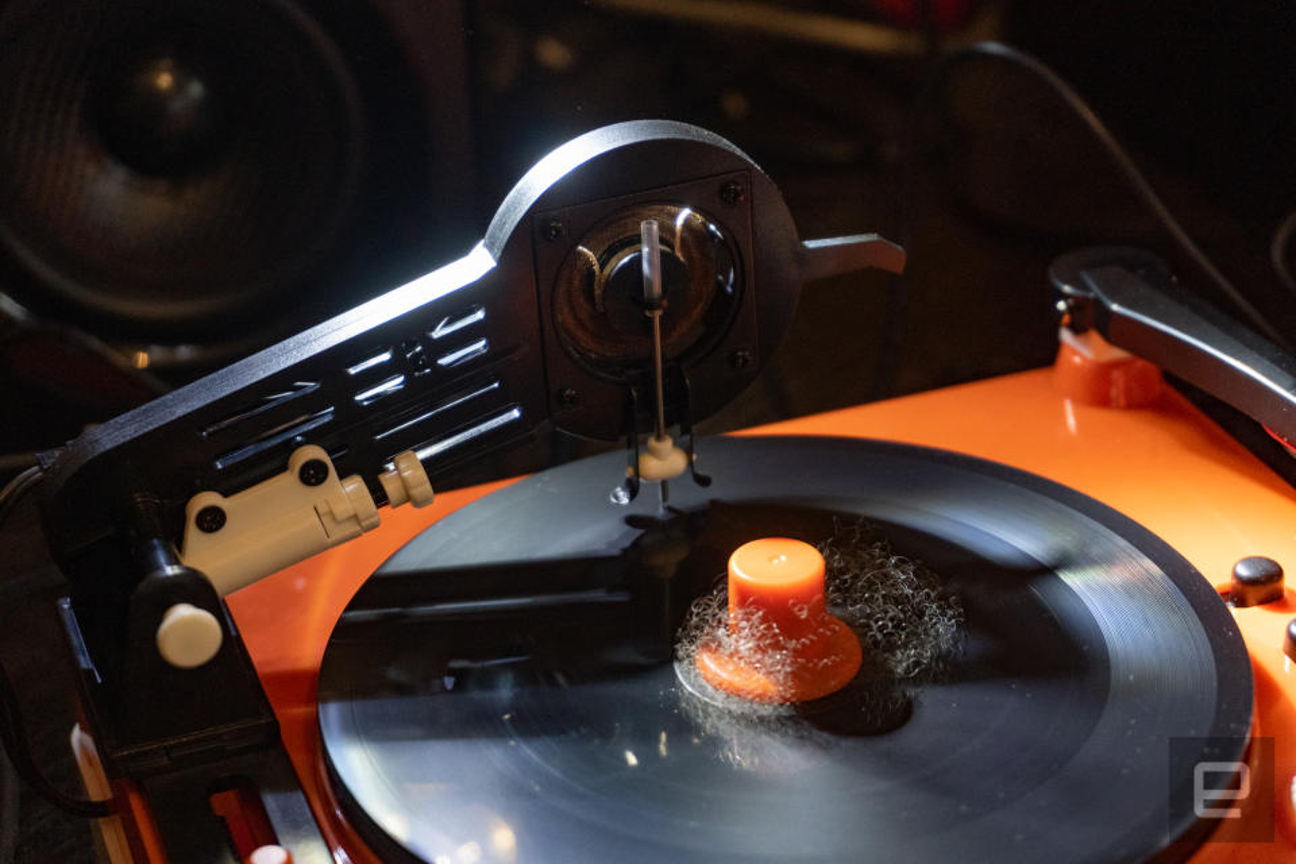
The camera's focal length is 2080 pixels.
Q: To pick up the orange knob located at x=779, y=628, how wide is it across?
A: 2.3 cm
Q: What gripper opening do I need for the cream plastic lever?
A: 1.2 cm
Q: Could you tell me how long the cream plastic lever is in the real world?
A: 3.5 cm
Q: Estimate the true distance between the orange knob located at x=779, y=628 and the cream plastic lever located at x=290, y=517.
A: 6.8 cm
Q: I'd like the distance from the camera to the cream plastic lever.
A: 28.2 cm
